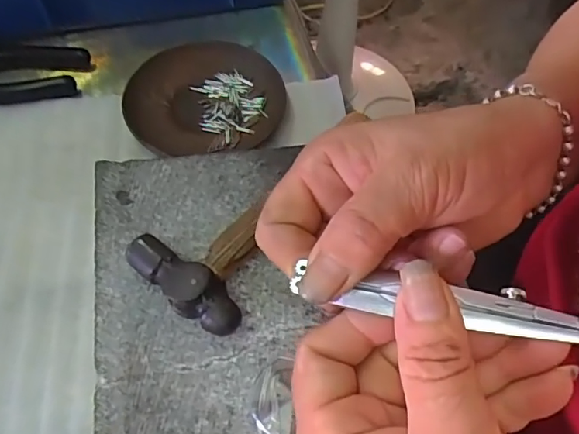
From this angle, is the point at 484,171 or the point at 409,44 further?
the point at 409,44

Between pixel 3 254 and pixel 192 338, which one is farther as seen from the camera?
pixel 3 254

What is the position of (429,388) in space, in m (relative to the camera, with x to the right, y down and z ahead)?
(0.041, 0.050, 0.149)

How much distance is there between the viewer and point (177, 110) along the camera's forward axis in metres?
0.387

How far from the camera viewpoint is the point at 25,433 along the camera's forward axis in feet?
0.890

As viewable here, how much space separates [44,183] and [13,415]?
0.508 ft

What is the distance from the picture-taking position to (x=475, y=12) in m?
1.232

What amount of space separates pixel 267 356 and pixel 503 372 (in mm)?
109

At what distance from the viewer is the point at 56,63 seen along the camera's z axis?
0.416m

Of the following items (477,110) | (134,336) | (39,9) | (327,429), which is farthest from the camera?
(39,9)

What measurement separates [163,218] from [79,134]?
0.144 metres

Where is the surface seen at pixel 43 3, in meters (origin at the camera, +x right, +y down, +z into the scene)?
(-0.189, -0.165, 0.396)

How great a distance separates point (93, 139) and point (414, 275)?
28.6cm

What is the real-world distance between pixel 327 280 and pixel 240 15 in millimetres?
348

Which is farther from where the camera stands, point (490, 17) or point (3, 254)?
point (490, 17)

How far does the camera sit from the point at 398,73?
47.11 inches

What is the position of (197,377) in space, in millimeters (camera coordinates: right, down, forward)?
(-42, 73, 235)

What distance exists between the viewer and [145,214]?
279 millimetres

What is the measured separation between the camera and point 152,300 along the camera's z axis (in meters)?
0.253

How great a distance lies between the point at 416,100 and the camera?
47.00 inches

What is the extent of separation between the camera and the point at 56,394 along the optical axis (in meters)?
0.282

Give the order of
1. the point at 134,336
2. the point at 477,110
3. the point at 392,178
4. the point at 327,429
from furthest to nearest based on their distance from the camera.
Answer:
the point at 134,336 → the point at 477,110 → the point at 392,178 → the point at 327,429

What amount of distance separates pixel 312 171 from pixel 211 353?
10.2cm
